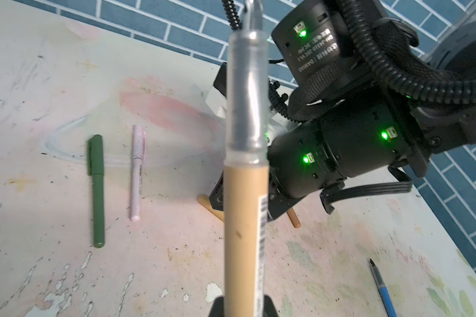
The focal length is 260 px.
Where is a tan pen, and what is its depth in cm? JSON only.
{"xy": [241, 236], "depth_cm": 6.5}
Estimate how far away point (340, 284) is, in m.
0.389
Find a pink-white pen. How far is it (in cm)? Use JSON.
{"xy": [139, 135], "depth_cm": 37.1}
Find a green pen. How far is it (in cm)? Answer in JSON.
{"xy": [94, 143], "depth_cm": 33.4}
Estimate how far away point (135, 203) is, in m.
0.311
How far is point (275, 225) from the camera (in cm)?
39.8
